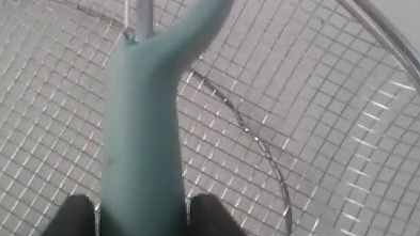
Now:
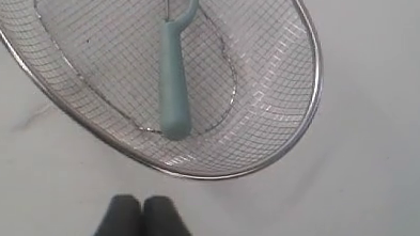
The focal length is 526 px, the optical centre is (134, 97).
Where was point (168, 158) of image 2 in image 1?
out of view
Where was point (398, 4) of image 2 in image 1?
out of view
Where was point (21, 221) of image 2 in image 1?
out of view
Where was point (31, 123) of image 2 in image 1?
out of view
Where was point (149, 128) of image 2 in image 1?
out of view
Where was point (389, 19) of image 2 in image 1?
out of view
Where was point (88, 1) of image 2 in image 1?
out of view
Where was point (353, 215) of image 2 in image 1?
out of view
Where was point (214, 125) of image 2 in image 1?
out of view
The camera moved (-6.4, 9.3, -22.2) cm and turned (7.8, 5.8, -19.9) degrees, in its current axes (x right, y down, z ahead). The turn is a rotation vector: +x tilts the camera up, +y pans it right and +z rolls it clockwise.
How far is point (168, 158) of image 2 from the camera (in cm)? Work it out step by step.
Same point in image 1: out of view, so can't triangulate
Depth by eye ~ 41.0 cm
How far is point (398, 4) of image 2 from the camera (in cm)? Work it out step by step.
Same point in image 1: out of view, so can't triangulate
Depth by eye ~ 51.2 cm
